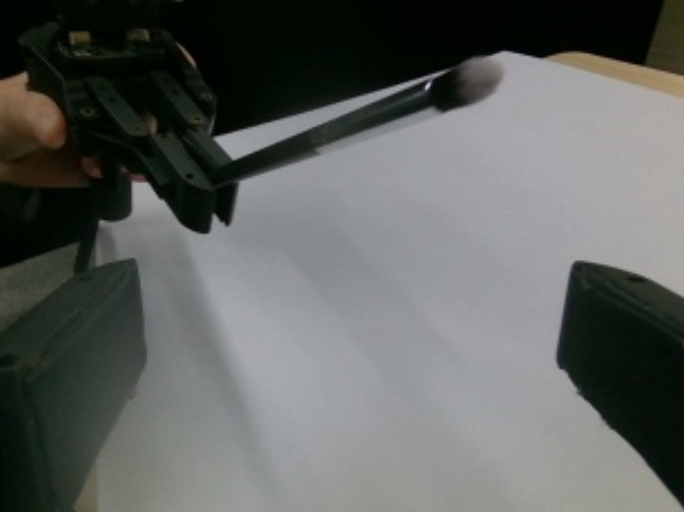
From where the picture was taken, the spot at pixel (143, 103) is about 210 mm away.
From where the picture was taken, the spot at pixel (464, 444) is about 208 mm away.
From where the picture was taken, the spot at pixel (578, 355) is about 92 mm away.
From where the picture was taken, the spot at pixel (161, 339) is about 278 mm away.
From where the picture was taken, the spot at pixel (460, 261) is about 299 mm away.
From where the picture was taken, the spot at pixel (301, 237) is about 340 mm away.
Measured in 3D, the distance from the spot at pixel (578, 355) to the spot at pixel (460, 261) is 209 mm.
